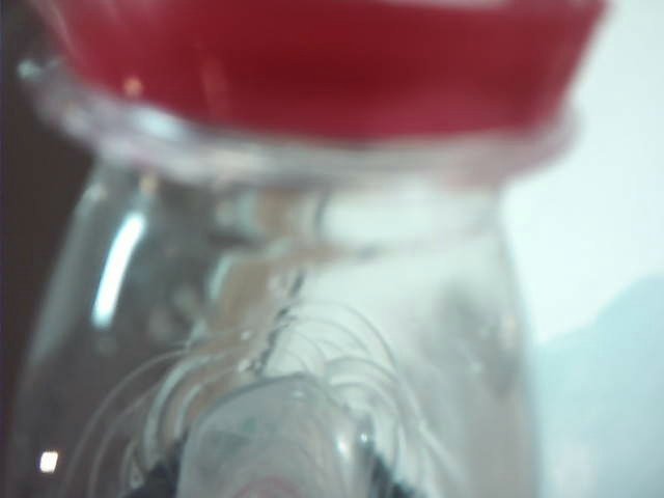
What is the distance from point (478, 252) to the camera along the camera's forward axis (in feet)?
0.76

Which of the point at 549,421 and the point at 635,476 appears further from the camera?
the point at 549,421

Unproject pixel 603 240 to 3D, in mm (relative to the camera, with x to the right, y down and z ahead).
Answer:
(103, -4, 187)

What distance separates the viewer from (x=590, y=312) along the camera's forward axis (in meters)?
0.18

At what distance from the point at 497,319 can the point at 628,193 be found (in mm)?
73

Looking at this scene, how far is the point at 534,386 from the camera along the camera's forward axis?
19.6cm

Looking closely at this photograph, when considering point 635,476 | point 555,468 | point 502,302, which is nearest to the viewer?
point 635,476

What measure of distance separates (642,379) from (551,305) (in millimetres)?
43

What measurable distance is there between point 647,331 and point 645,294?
13mm

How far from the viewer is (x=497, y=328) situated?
21.1 centimetres

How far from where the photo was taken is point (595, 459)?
17.3cm

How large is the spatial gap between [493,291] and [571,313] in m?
0.04

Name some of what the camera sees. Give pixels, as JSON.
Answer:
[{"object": "bottle", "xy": [310, 311]}]

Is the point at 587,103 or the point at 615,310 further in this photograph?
the point at 587,103

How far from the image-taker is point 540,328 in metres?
0.20

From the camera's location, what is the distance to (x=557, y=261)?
20.0 centimetres

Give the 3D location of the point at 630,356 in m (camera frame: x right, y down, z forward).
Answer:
(0.104, 0.038, 0.171)

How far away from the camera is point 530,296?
20.7 cm
